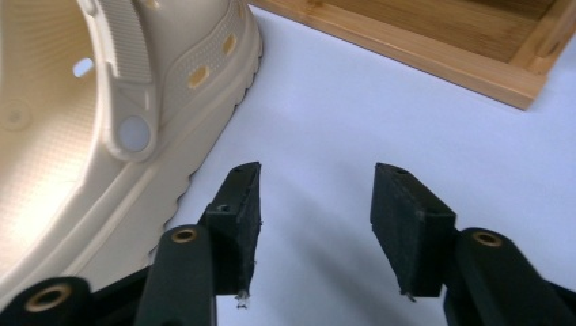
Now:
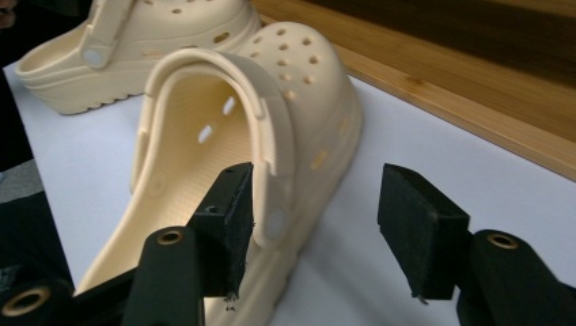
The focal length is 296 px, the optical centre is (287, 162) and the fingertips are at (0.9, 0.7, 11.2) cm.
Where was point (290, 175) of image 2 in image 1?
[146, 83]
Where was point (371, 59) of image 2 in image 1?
out of view
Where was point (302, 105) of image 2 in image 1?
[169, 16]
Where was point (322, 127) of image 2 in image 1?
[199, 41]
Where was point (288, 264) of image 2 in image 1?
[178, 188]
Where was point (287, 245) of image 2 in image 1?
[161, 162]
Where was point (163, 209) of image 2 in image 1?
[30, 144]
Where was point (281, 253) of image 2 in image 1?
[154, 170]
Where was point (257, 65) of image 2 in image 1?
out of view
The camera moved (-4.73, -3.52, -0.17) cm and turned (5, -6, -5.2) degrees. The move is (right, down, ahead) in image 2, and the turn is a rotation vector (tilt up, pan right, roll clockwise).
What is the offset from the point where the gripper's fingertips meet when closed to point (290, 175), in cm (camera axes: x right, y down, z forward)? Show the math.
In image 1: (146, 83)
Lens distortion: small
With the camera's turn undone = (146, 83) rotated by (-5, 6, 5.2) degrees = (191, 102)
Disparity in x = 191 − 290 = -99 px
Pixels from centre = 191 − 287 = -96 px
Depth = (focal length × move right − pixels from centre × move ahead) / disparity = (296 × (-4.73) − (-96) × (-0.17)) / (-99) = (-1400.08 − 16.32) / (-99) = -1416.4 / (-99) = 14.3 cm
Right of the camera = (x − centre x) × depth / focal length = (290 − 287) × 14.3 / 296 = 0.1 cm
Down from the camera = (y − centre y) × depth / focal length = (175 − 162) × 14.3 / 296 = 0.6 cm
From the fingertips = (right, down, depth) − fingertips = (0.1, 0.6, 14.3) − (0.9, 0.7, 11.2) = (-0.8, -0.1, 3.1) cm
If I closed now, would that point be between the fingertips? no
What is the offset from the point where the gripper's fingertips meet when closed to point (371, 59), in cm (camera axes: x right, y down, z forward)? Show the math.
In image 1: out of view, so can't triangulate
Estimated depth ≈ 27.2 cm
Right of the camera ≈ 7.8 cm
Down from the camera ≈ -9.6 cm
From the fingertips = (right, down, depth) − fingertips = (7.8, -9.6, 27.2) − (0.9, 0.7, 11.2) = (6.9, -10.3, 16.0) cm
If I closed now, would that point be between the fingertips? no
